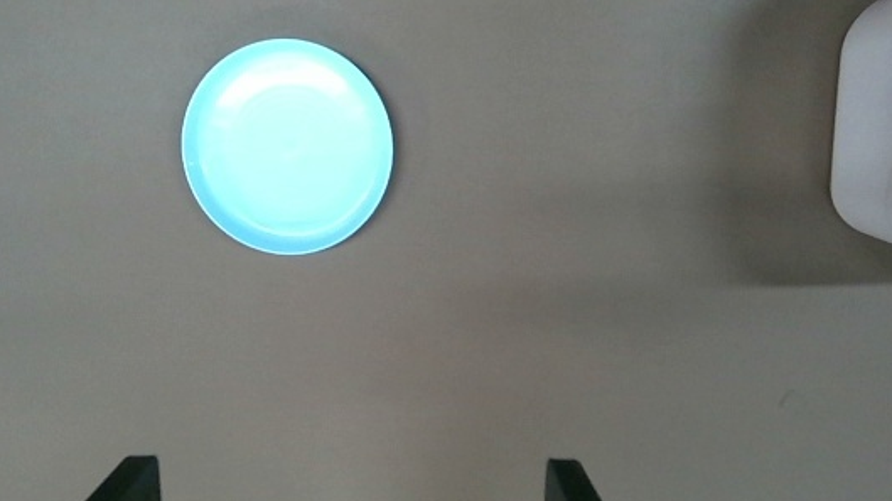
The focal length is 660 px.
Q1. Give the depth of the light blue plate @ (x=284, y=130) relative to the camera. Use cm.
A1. 57.7 centimetres

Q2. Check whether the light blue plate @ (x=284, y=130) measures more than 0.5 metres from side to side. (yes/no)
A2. no

